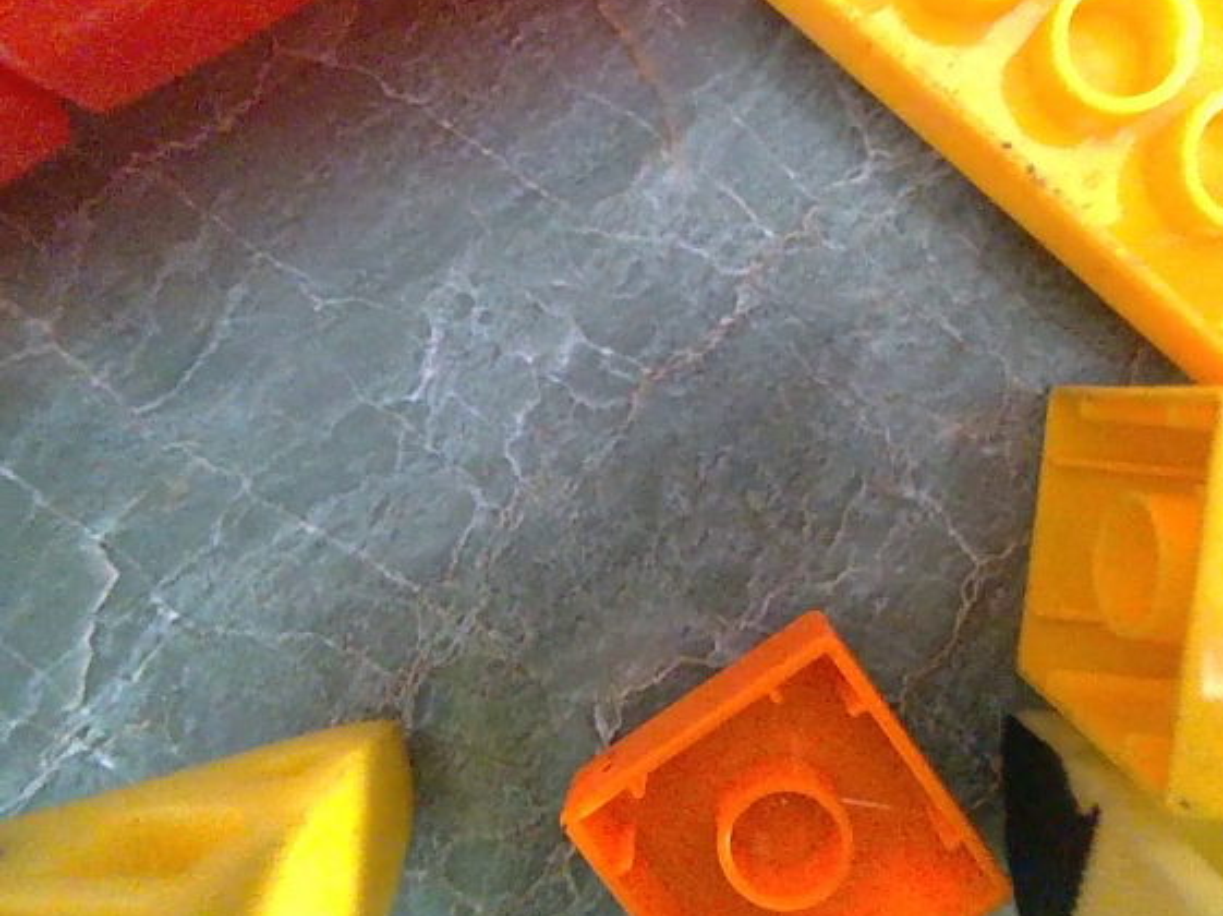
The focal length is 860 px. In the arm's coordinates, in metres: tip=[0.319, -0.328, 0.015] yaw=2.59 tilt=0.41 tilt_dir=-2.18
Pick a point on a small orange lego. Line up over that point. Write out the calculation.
Small orange lego: pixel (785, 821)
Where the gripper would land: (697, 760)
Offset right in the image ≈ 0.008 m
Offset up in the image ≈ -0.004 m
Image right, in the arm's axes = (cos(yaw), sin(yaw)) = (cos(2.59), sin(2.59)) = (-0.852, 0.524)
Image up, in the arm's axes = (-sin(yaw), cos(yaw)) = (-0.524, -0.852)
Move = offset right × image right + offset up × image up = 0.008 × (-0.852, 0.524) + (-0.004) × (-0.524, -0.852) = (-0.005, 0.008) m
Target = tip + move = (0.319, -0.328) + (-0.005, 0.008) = (0.314, -0.320) m
Distance to move = √((-0.005)² + 0.008²) = 0.009 m
Lined up to begin with (within 0.02 m)? 0.009 < 0.02, so yes
